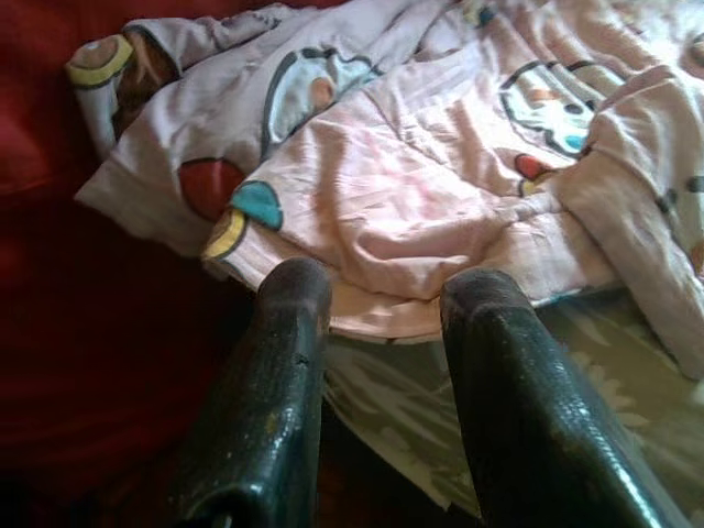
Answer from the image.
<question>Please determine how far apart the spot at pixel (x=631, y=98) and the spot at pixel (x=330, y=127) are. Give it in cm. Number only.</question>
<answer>24.2</answer>
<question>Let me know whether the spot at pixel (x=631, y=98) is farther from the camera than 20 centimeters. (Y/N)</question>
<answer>Y</answer>
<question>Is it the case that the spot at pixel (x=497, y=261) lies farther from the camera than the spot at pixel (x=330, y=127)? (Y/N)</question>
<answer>N</answer>
